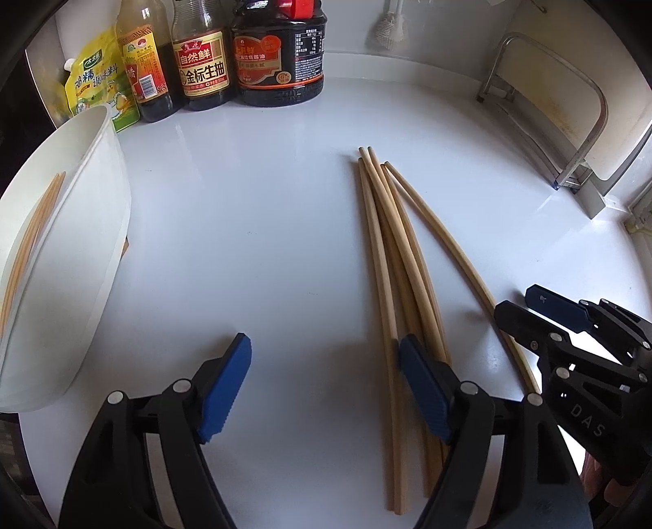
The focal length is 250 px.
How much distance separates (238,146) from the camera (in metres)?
0.190

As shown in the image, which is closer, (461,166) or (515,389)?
(515,389)

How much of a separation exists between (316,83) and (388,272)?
0.742 ft

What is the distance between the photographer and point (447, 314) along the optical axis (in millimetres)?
134

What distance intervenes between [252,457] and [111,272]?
5.44 inches

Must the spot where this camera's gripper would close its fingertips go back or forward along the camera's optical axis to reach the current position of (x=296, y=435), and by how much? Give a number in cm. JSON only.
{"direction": "back", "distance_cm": 2.7}

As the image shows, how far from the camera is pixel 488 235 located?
0.163 meters

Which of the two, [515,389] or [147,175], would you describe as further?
[147,175]

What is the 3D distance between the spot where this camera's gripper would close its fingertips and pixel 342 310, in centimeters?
1.7

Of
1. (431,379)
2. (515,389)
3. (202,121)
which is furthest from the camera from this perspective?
(202,121)

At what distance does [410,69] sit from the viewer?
0.263 metres

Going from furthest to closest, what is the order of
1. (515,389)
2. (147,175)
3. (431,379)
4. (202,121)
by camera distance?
(202,121), (147,175), (515,389), (431,379)

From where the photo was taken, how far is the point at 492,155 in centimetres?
21.6

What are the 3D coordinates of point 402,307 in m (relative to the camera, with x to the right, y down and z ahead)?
(0.043, 0.020, 0.133)

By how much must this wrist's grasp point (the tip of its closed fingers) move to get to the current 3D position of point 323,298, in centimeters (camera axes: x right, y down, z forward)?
(-0.1, -2.1, 0.5)

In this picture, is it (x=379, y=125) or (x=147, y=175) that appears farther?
(x=379, y=125)

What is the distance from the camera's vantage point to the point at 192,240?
147mm

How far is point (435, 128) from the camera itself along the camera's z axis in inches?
8.83

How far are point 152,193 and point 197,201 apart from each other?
0.175 feet

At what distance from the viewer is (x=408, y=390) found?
0.114 meters

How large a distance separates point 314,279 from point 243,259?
44 millimetres

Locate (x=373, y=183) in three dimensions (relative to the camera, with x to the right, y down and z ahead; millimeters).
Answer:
(34, -62, 164)

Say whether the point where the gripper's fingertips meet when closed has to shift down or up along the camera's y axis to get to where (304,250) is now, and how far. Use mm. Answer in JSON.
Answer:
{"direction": "up", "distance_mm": 47}

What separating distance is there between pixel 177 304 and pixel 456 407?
148mm

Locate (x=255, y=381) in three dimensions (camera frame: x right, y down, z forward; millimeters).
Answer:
(-35, 55, 114)

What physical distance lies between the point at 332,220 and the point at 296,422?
12.1 centimetres

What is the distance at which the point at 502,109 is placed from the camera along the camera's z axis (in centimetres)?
25.4
